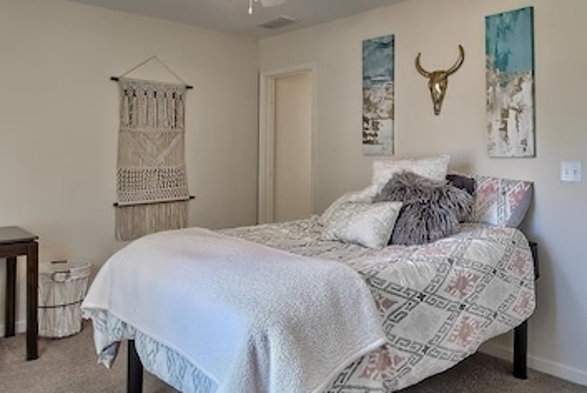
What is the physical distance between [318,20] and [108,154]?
2.01 m

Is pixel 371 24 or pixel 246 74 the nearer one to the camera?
pixel 371 24

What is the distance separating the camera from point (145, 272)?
221cm

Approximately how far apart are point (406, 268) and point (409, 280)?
0.16 ft

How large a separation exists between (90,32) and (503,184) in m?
3.20

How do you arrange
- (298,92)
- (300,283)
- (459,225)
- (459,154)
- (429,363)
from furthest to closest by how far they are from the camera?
(298,92)
(459,154)
(459,225)
(429,363)
(300,283)

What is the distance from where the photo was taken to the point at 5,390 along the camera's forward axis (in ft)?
9.67

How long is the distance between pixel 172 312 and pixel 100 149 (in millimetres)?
2496

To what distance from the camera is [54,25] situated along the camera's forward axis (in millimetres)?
3794

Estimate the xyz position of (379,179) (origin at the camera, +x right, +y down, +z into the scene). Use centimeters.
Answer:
(55, -12, 318)

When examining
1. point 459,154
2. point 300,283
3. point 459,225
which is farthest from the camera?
point 459,154

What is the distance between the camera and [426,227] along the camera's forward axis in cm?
264

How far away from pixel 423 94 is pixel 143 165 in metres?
2.33

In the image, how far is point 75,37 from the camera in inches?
153

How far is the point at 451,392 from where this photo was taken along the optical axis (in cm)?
279

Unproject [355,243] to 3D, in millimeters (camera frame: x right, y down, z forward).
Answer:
(322, 235, 2641)

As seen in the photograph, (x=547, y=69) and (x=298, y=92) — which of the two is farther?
(x=298, y=92)

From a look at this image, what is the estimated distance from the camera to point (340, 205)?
3043mm

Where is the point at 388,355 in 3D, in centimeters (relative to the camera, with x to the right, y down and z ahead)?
(36, 59, 198)

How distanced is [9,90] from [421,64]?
2903 millimetres

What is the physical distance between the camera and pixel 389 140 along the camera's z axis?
3826 mm

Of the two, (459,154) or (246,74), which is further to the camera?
(246,74)

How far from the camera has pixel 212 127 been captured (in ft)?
15.5
